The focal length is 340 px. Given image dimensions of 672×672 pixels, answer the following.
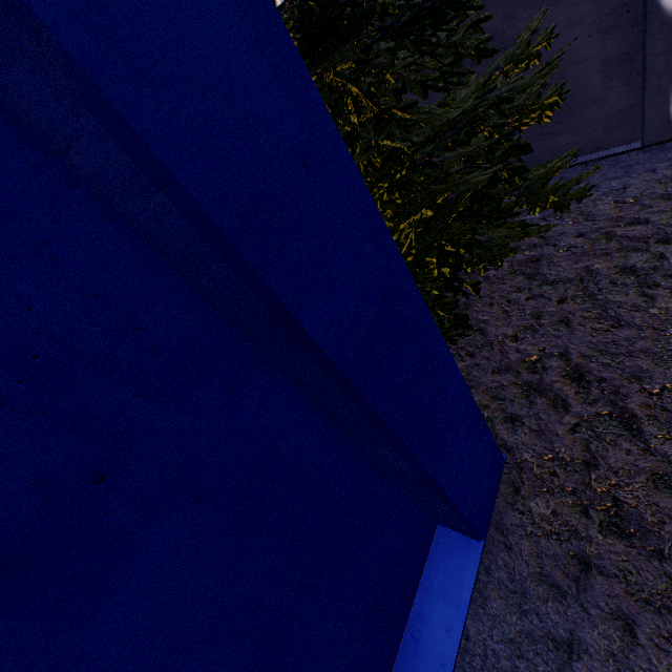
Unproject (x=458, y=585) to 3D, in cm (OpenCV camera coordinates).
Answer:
(123, 251, 338)

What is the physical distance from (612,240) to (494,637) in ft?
18.1

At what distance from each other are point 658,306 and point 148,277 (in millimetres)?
5576

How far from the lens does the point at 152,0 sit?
107 cm

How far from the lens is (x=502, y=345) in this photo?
5.00m

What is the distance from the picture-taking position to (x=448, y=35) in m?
4.64

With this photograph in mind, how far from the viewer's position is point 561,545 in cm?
321

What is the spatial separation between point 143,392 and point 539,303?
17.8ft

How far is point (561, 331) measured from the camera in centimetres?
466

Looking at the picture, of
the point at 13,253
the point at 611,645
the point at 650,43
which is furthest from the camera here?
the point at 650,43

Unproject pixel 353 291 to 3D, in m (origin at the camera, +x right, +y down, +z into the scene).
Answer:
(0.09, -0.24, 1.83)

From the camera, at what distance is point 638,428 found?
3.49 meters

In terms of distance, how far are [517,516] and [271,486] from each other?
9.50 ft

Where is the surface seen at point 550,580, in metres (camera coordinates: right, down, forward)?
(1.98, 2.25, 3.10)

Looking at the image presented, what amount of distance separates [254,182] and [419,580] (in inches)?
160

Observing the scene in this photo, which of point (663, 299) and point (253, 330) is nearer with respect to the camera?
point (253, 330)

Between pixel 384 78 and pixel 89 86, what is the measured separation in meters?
4.67

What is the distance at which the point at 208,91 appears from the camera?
1207 mm

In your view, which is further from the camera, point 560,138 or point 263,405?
point 560,138

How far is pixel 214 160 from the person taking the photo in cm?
123

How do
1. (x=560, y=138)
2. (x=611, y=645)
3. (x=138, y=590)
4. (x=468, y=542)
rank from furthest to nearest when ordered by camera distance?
(x=560, y=138), (x=468, y=542), (x=611, y=645), (x=138, y=590)

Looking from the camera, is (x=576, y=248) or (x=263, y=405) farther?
(x=576, y=248)

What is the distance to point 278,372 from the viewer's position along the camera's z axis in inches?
82.8
